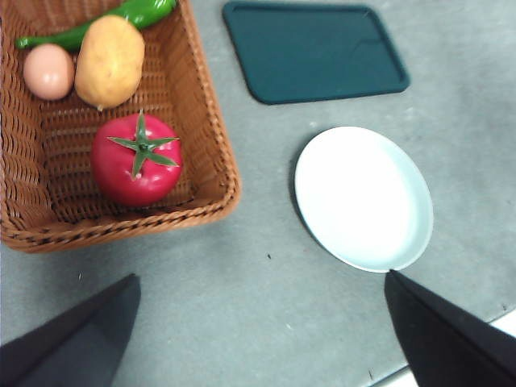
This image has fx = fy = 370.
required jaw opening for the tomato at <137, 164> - 2.9 inches
